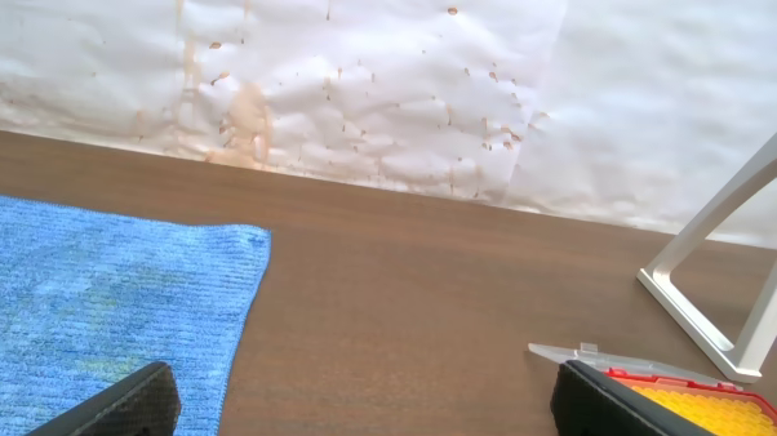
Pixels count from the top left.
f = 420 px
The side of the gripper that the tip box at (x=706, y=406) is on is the right.
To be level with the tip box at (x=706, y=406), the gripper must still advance 14 cm.
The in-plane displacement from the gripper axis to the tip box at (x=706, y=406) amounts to 22 cm to the right and 15 cm down.
